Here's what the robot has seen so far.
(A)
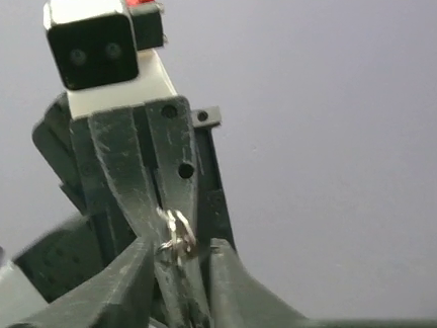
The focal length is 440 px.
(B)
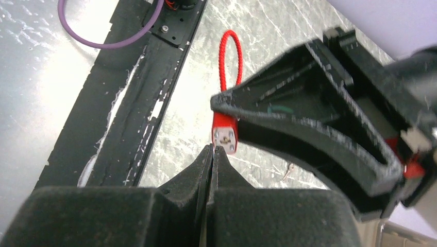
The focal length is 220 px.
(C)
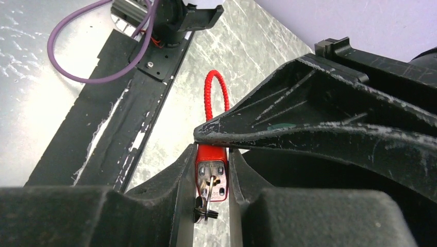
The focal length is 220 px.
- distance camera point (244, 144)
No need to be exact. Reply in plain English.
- Looks like 12 cm.
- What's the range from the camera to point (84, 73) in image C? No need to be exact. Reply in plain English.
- Roughly 36 cm.
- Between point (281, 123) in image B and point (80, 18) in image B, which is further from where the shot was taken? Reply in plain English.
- I think point (80, 18) in image B.
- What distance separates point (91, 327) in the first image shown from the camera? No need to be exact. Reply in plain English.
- It's 7 cm away.
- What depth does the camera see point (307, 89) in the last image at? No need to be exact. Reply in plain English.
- That's 12 cm.
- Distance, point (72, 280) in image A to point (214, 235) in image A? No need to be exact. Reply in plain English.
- They're about 14 cm apart.
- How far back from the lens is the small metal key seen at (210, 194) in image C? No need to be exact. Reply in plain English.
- Close to 13 cm.
